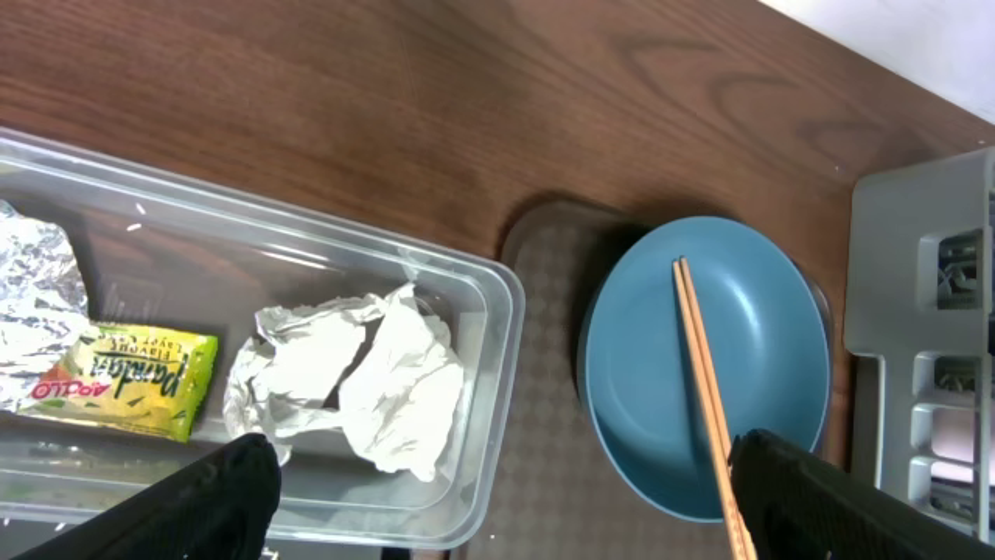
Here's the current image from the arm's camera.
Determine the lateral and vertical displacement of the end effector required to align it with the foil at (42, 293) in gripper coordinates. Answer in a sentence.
Shift 0.228 m to the left and 0.043 m down.

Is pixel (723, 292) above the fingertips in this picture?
Yes.

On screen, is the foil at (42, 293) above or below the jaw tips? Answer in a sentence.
The foil at (42, 293) appears above the jaw tips in the photo.

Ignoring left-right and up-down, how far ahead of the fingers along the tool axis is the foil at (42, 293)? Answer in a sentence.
The foil at (42, 293) is 0.149 m ahead.

